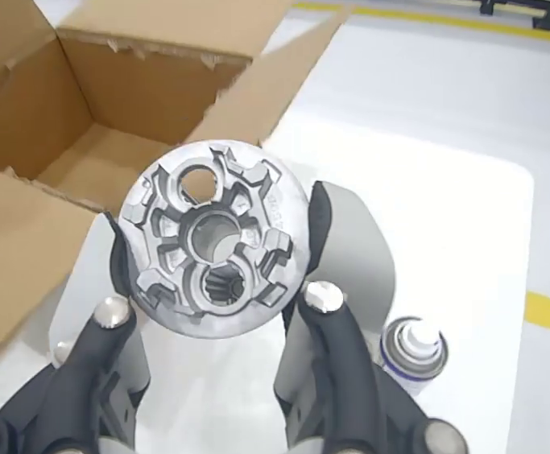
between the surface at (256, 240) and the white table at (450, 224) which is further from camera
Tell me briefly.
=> That would be the white table at (450, 224).
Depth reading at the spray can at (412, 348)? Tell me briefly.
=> I'd say 27.3 centimeters.
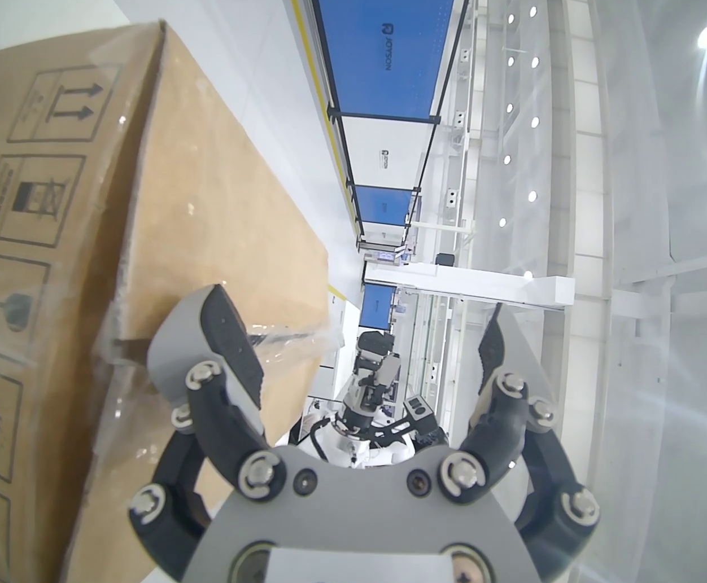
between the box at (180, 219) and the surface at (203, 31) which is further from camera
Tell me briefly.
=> That would be the surface at (203, 31).
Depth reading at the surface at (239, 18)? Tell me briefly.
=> I'd say 124.6 centimeters.
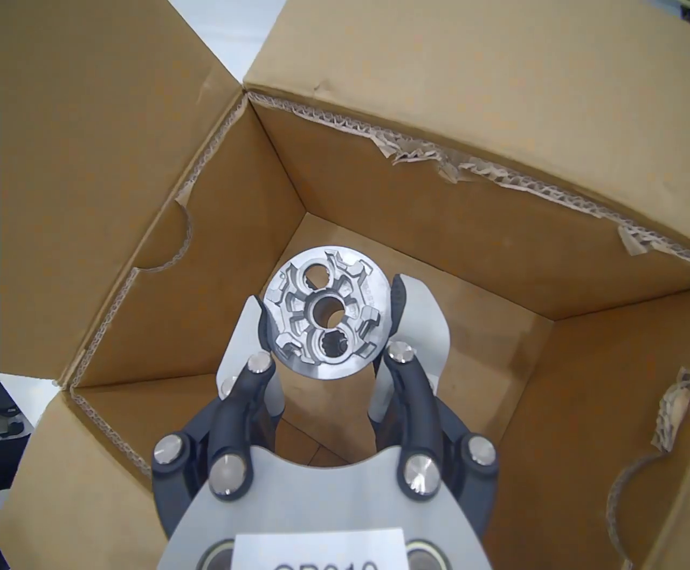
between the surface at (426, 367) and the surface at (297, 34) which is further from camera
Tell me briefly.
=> That would be the surface at (297, 34).
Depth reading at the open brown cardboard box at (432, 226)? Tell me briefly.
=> I'd say 21.2 centimeters.
